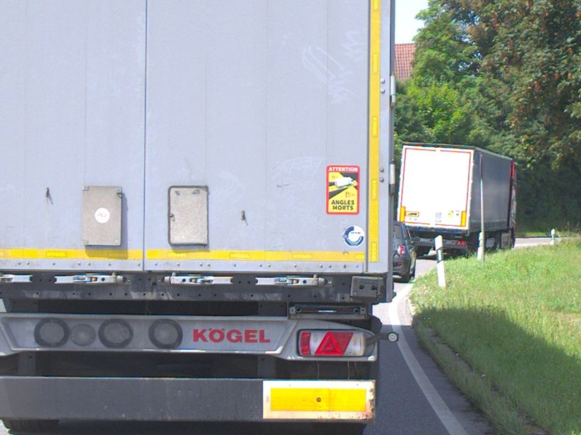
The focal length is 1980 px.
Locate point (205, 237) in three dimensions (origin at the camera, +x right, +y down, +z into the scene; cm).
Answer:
(-45, 10, 1031)

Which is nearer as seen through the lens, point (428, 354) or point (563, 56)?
point (428, 354)

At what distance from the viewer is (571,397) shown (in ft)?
44.4

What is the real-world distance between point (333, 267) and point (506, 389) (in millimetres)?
5023

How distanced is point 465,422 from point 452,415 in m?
0.42

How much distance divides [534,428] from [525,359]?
493cm

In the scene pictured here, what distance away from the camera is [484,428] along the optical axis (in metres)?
13.8

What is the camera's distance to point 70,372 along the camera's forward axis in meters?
10.8

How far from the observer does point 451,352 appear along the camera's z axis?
62.9 ft

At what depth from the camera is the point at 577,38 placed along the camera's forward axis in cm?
4225

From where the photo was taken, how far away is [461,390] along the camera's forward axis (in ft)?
55.0

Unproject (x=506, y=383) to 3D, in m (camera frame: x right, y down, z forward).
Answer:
(1.65, 1.26, 15.18)

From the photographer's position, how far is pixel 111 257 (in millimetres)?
10017

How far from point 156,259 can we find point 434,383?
25.3 ft

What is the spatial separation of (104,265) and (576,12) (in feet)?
110

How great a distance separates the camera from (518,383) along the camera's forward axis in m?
14.6

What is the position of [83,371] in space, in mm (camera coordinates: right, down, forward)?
(-1136, 844, 10816)

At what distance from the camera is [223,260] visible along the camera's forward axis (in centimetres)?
1003

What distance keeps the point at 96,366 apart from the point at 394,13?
2.50 metres
